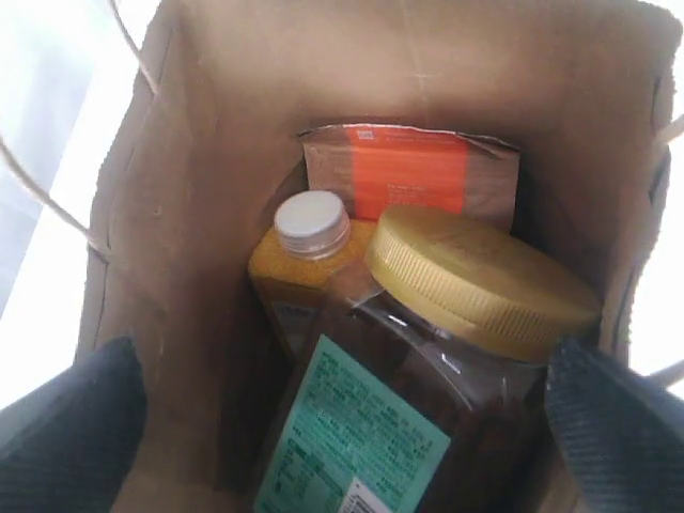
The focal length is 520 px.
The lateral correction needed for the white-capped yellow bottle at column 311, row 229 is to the left.
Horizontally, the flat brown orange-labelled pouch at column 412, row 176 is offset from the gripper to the right.
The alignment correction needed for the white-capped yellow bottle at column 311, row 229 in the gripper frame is 1.8 cm left and 3.1 cm down.
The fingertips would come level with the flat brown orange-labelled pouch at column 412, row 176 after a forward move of 20.3 cm.
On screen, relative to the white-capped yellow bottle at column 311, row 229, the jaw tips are lower.
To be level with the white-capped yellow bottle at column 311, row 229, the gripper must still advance 18.0 cm.
